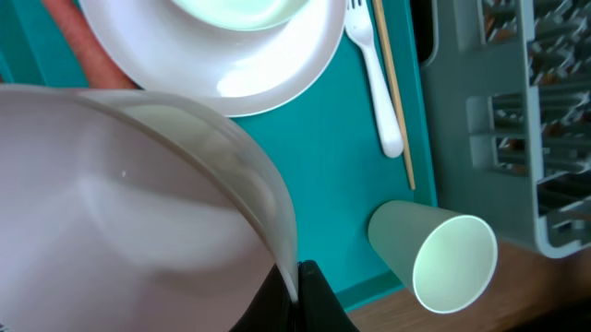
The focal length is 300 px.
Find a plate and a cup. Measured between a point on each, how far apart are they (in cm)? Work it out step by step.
Plate: at (238, 70), depth ≈ 23.4 cm
Cup: at (416, 235), depth ≈ 22.1 cm
Offset across the image ≈ 18.4 cm
Depth offset = 23.4 - 22.1 = 1.3 cm
Straight-line distance = √(offset across the image² + depth offset²) = √(18.4² + 1.3²) = 18.4 cm
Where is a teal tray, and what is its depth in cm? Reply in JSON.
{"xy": [317, 136], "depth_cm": 26.5}
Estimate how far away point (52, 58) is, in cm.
20.6
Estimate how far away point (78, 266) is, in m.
0.12
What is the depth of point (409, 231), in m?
0.23
